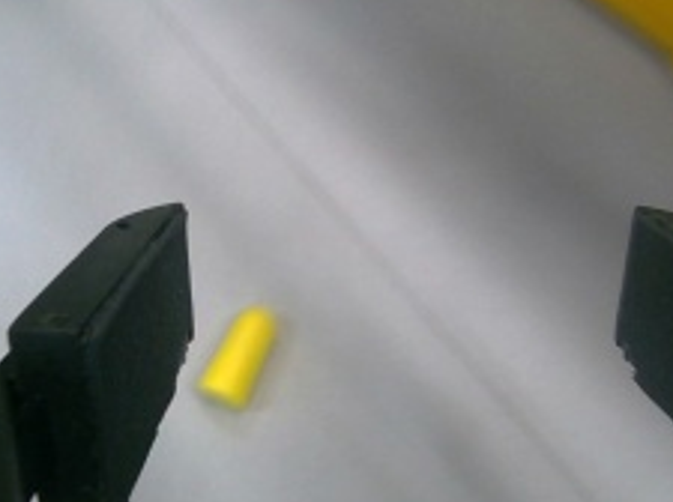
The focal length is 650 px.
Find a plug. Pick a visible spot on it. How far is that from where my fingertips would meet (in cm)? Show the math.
Where the fingertips would meet: at (397, 255), depth ≈ 11.2 cm
Plug: at (240, 357), depth ≈ 15.5 cm
Forward = object depth - fingertip depth = 15.5 - 11.2 = 4.3 cm
Right of the fingertips ≈ -3.4 cm
Down from the fingertips ≈ 2.7 cm
Total distance = √(forward² + right² + down²) = √(4.3² + (-3.4)² + 2.7²) = 6.1 cm
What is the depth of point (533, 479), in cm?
15.2
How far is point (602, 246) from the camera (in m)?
0.18
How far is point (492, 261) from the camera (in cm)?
17.9
